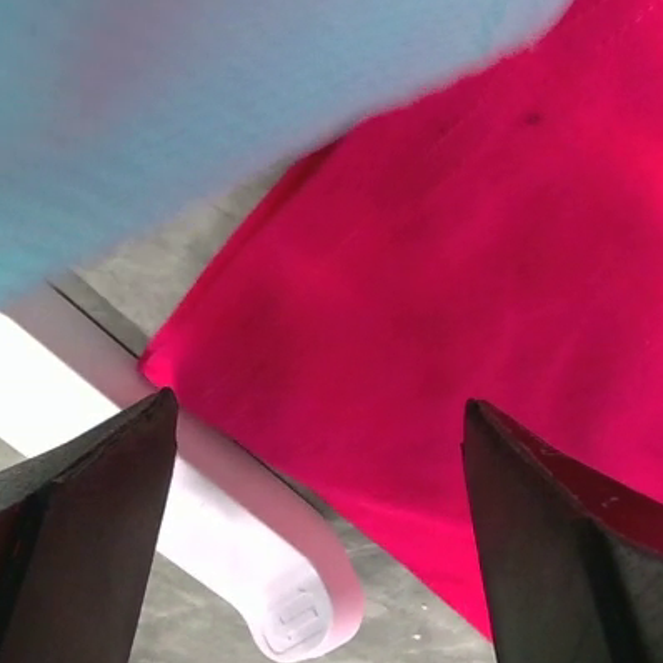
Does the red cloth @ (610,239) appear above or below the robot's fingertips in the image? above
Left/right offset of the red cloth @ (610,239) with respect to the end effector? right by 2.4 in
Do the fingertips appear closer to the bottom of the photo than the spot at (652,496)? no
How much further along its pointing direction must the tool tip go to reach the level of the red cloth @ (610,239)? 0.8 in
